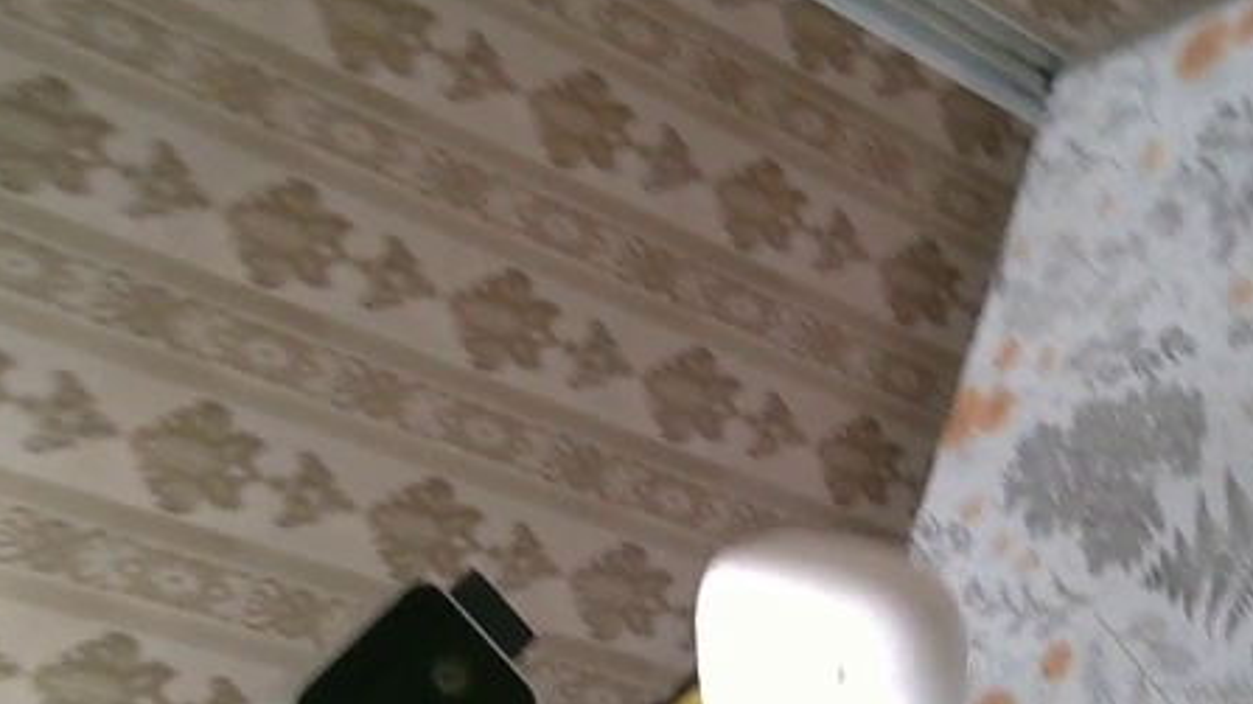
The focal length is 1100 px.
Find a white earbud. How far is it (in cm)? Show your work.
Position in the image: (831, 640)
Edge pixels: (698, 661), (963, 691)
Size in pixels = sqrt((963 - 698)^2 + (691 - 661)^2) = 267 px
True size: about 4.3 cm
Depth = focal length * true size / size in pixels = 1100 * 4.3 / 267 = 17.7 cm
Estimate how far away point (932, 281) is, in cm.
82.5
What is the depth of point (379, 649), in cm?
21.9
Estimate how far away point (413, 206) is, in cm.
67.9
